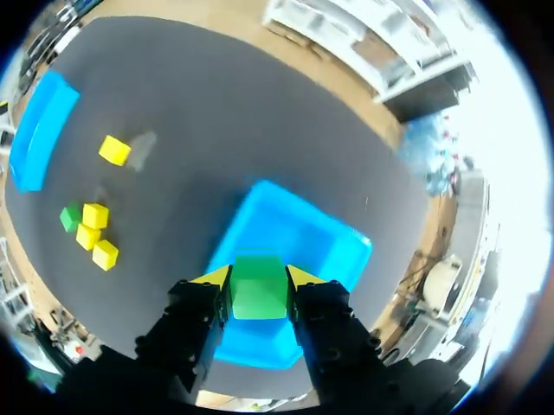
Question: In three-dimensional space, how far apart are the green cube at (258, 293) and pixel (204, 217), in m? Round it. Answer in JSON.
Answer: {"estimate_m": 0.16}

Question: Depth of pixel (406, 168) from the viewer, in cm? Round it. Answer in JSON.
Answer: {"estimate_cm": 29}

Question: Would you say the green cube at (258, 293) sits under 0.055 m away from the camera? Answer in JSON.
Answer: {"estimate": false}

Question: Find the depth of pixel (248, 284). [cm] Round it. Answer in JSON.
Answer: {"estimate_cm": 9}

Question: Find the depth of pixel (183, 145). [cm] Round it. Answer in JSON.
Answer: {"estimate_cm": 22}

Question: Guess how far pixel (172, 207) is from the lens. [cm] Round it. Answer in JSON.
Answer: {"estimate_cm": 22}

